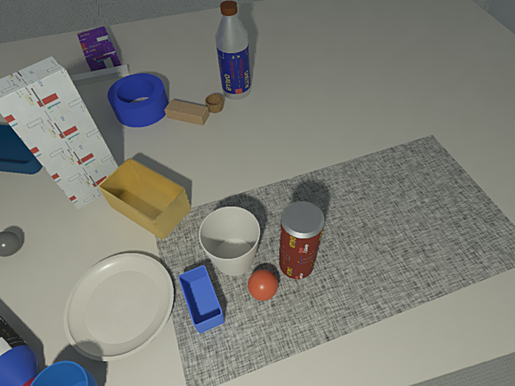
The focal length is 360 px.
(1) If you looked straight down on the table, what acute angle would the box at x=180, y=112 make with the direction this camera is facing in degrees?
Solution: ~69°
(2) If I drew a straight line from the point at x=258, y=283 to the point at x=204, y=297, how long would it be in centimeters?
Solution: ~8.8 cm
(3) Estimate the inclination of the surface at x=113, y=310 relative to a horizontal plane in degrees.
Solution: ~0°
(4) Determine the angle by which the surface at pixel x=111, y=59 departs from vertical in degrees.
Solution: ~0°
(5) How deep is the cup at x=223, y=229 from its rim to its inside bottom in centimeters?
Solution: ~7.4 cm
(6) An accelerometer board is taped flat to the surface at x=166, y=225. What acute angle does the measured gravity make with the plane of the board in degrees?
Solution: ~0°
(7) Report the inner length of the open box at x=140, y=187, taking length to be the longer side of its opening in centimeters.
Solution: ~12.0 cm
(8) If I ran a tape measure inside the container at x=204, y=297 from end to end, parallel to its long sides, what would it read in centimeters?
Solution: ~7.3 cm
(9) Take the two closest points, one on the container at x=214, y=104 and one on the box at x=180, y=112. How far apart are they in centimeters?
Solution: ~0.7 cm
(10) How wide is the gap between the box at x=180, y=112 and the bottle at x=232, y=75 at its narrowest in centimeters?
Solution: ~6.4 cm
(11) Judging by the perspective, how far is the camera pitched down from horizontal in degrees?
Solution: ~54°
